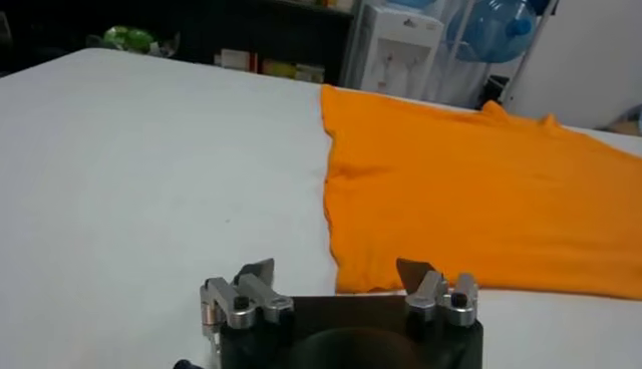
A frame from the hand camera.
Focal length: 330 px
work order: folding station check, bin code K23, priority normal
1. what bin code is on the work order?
the bin code is K23.
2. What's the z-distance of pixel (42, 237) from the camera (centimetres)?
Maybe 22.4cm.
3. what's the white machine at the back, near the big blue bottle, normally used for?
it's a water dispenser, normally used for pouring drinking water.
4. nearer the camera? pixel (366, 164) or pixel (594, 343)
Pixel (594, 343) is nearer the lens.
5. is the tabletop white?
yes, it's white
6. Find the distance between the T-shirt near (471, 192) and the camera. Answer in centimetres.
Approximately 36.9cm.
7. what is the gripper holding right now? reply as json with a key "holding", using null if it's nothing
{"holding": null}
